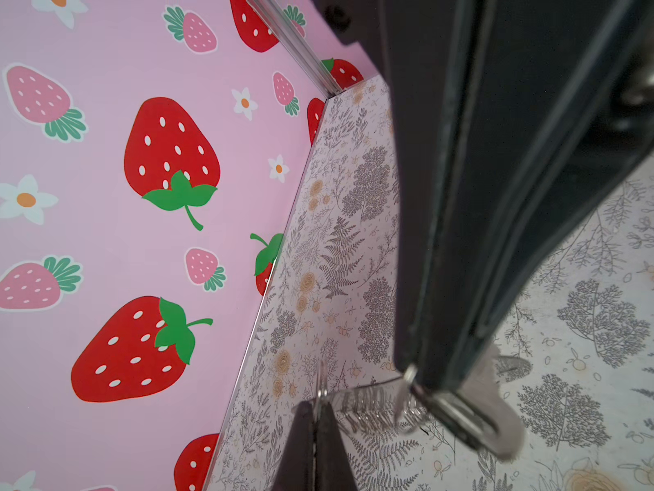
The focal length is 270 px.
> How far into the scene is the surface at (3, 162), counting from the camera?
Approximately 35.7 cm
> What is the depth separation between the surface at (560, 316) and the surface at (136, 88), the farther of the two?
Approximately 18.2 cm
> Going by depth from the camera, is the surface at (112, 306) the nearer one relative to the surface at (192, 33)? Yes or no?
Yes
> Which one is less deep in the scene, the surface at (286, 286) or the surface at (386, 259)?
The surface at (386, 259)
